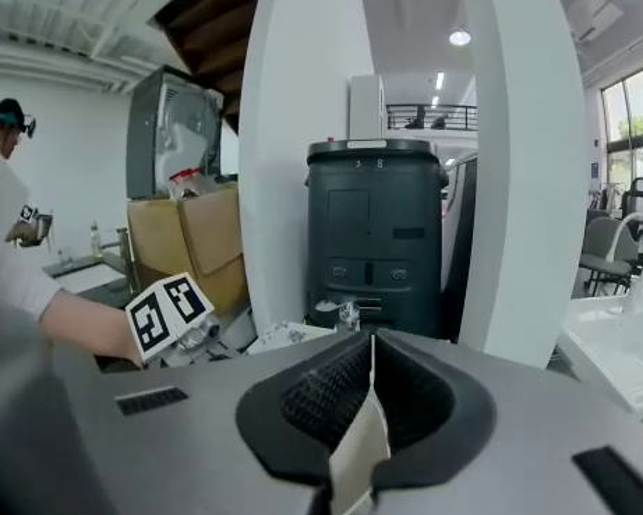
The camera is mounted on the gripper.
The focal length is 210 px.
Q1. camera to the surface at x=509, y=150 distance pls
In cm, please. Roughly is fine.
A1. 27 centimetres

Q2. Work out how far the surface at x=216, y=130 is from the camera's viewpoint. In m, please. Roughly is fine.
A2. 1.50 metres

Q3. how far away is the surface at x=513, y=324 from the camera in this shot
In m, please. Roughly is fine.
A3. 0.36 metres

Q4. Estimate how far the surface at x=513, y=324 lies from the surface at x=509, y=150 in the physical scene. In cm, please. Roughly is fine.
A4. 40 centimetres

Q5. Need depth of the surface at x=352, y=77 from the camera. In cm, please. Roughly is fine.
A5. 150 centimetres

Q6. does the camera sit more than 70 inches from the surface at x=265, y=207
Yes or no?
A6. No

